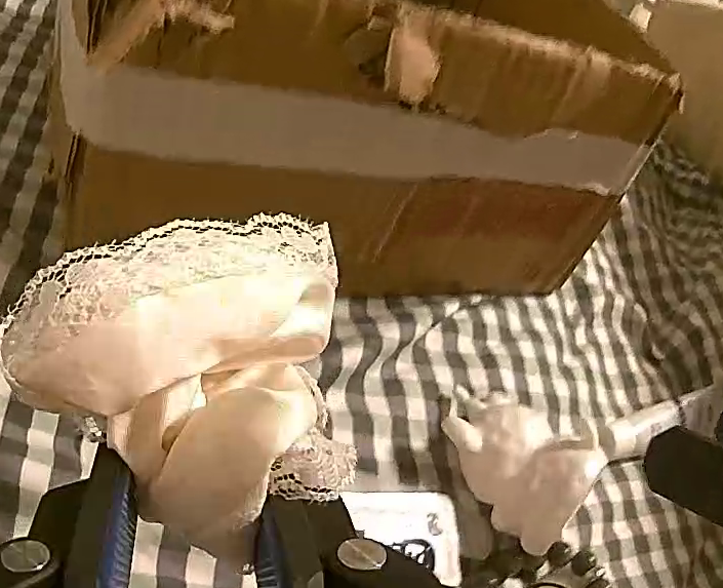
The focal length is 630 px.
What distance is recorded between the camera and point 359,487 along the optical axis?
0.761ft

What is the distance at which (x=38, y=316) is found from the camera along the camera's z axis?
0.09m

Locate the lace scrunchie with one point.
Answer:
[179, 332]

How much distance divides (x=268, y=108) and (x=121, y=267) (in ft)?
0.33

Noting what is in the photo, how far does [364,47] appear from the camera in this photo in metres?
0.17

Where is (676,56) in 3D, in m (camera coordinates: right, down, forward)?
(0.345, -0.234, 0.572)

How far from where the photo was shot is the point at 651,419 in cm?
30.9

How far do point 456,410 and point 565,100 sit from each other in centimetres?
13.5

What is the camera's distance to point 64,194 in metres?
0.20

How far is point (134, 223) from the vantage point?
0.674ft

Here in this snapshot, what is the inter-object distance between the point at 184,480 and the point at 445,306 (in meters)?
0.22

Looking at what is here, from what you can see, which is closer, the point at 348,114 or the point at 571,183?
the point at 348,114

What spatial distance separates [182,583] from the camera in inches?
7.01

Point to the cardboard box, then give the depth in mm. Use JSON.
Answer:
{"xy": [345, 147], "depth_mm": 206}

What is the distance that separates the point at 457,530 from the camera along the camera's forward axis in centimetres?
23.9

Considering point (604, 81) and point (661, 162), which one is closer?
point (604, 81)

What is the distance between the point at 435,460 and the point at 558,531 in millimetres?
61

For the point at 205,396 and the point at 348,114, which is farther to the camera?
the point at 348,114

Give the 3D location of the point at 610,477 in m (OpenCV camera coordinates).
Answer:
(0.131, 0.090, 0.296)
